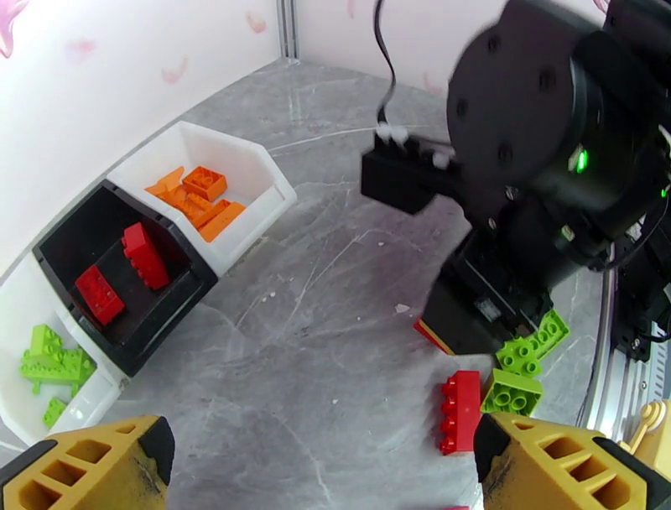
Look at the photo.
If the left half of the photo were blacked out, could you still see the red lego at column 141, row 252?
no
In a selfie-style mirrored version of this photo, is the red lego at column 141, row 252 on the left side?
no
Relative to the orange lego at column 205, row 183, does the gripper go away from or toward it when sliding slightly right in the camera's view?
away from
